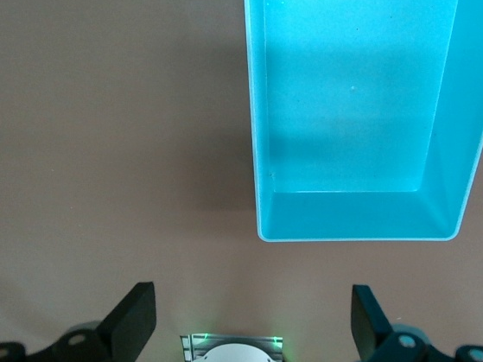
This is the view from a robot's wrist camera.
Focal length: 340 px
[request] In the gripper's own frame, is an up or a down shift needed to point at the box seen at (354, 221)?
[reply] down
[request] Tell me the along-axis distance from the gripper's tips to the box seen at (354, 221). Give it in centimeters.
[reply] 26.5
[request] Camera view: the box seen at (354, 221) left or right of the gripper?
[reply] right
